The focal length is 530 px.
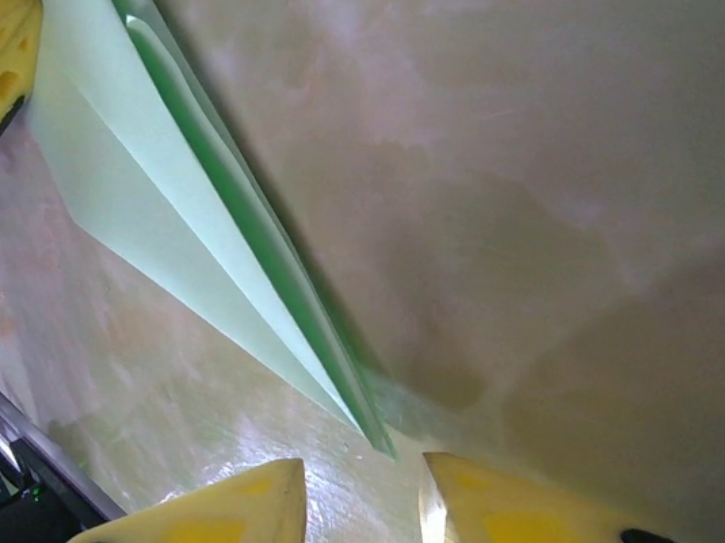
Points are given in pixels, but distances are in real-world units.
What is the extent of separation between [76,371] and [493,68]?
0.246m

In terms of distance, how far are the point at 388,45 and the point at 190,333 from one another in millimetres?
104

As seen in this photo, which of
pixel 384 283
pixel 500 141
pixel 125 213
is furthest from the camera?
pixel 125 213

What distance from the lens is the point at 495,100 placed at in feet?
0.218

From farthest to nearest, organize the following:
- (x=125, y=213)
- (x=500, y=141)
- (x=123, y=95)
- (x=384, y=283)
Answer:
(x=125, y=213), (x=123, y=95), (x=384, y=283), (x=500, y=141)

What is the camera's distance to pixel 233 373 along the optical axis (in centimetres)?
13.9

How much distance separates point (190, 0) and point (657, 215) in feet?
0.287

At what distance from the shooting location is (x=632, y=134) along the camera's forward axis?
0.189ft

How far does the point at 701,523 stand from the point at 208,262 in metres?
0.104

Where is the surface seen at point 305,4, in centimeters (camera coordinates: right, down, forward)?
(-0.9, -4.1, 8.0)

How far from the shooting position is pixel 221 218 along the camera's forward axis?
0.366 feet

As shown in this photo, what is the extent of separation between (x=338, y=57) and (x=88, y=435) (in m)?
0.272

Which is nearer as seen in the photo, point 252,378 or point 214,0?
point 214,0

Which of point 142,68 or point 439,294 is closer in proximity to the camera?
point 439,294

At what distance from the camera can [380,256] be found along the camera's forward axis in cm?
8.9

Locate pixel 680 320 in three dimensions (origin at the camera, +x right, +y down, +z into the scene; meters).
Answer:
(0.037, 0.006, 0.061)

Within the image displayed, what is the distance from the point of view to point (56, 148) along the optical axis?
0.162 meters

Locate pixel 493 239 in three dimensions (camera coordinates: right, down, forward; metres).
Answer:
(0.018, -0.005, 0.074)

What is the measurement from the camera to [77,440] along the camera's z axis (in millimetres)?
302

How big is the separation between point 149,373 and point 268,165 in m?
0.113

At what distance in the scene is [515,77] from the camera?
2.50 inches

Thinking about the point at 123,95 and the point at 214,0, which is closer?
the point at 214,0

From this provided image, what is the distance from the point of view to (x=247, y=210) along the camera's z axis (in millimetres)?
105
